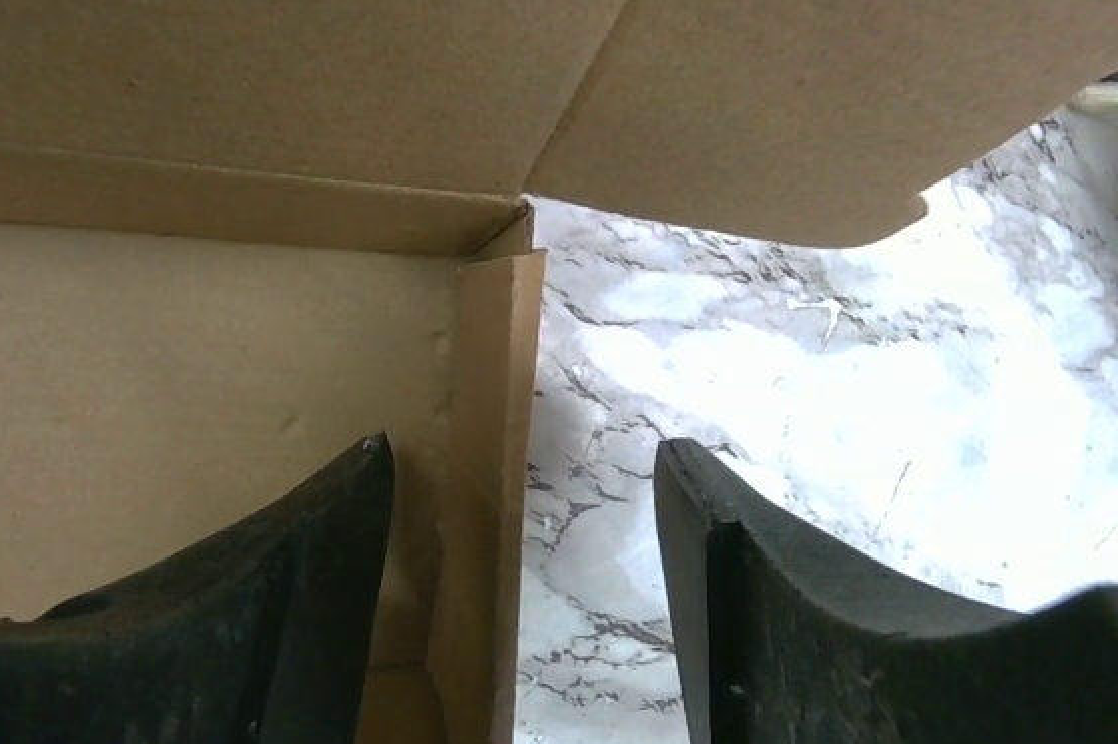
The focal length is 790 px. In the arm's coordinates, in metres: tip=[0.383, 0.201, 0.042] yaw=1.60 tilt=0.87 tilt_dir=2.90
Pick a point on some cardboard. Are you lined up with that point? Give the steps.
Cardboard: at (183, 315)
Where the gripper would land, going straight down: (492, 432)
Error right in the image ≈ -0.061 m
Error up in the image ≈ 0.026 m
Image right, in the arm's axes = (cos(yaw), sin(yaw)) = (cos(1.60), sin(1.60)) = (-0.029, 1.000)
Image up, in the arm's axes = (-sin(yaw), cos(yaw)) = (-1.000, -0.029)
Move = error right × image right + error up × image up = -0.061 × (-0.029, 1.000) + 0.026 × (-1.000, -0.029) = (-0.024, -0.062) m
Target = tip + move = (0.383, 0.201) + (-0.024, -0.062) = (0.359, 0.139) m
Length of the move = √((-0.024)² + (-0.062)²) = 0.066 m
Lined up (within 0.02 m)? 0.066 ≥ 0.02, so no
